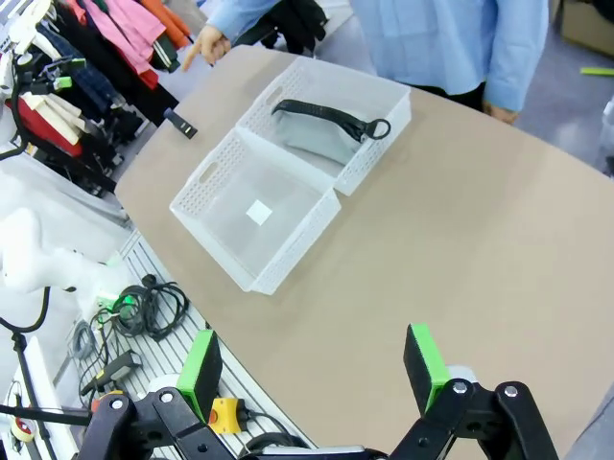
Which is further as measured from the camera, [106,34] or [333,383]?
[106,34]

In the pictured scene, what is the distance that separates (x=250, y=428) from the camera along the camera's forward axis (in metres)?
0.63

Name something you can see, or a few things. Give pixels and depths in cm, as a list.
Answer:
- slatted rail (169, 347): 79.8 cm
- baskets (222, 212): 69.6 cm

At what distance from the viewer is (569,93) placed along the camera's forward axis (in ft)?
4.45

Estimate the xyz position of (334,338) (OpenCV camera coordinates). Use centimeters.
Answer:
(4.0, 15.2, 50.4)

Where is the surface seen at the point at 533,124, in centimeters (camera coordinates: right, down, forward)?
(110.8, -55.2, 139.5)

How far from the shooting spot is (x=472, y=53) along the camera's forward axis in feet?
1.73

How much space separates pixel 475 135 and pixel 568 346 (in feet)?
1.21

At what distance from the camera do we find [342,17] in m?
2.31

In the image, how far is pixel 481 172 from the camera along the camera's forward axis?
1.651 ft

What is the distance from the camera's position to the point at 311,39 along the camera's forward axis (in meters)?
2.12

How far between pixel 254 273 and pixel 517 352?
0.44m

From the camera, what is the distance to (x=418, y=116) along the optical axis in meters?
0.59

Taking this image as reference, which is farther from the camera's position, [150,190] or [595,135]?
[595,135]

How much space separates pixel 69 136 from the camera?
1628mm

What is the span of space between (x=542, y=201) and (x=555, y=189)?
3.5 cm

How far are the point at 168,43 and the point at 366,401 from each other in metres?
1.98

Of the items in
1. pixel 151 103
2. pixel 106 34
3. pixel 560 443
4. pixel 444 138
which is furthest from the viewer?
pixel 151 103
